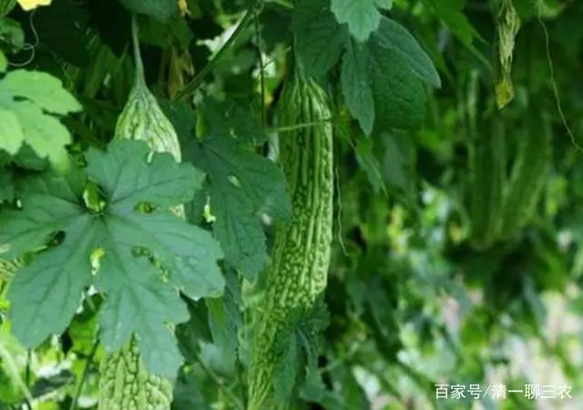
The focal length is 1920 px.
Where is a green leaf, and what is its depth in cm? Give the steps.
Pixel: (162, 240)
Endpoints: (140, 144), (162, 374)
Apparent size = √((162 - 140)² + (374 - 144)²) = 231 px
Physical size ≈ 18.1 cm
Depth = focal length × physical size / apparent size = 1920 × 18.1 / 231 = 150.4 cm
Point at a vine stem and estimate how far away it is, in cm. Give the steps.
Pixel: (137, 49)
Endpoints: (132, 13), (140, 80)
Apparent size = √((140 - 132)² + (80 - 13)²) = 67 px
Physical size ≈ 5.8 cm
Depth = focal length × physical size / apparent size = 1920 × 5.8 / 67 = 166.2 cm
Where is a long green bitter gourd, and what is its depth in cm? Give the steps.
Pixel: (487, 185)
Endpoints: (483, 249), (494, 119)
Apparent size = √((494 - 483)² + (249 - 119)²) = 130 px
Physical size ≈ 21.8 cm
Depth = focal length × physical size / apparent size = 1920 × 21.8 / 130 = 322.0 cm
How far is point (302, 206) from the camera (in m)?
1.806
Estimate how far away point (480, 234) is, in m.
3.374
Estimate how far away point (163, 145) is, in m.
1.595
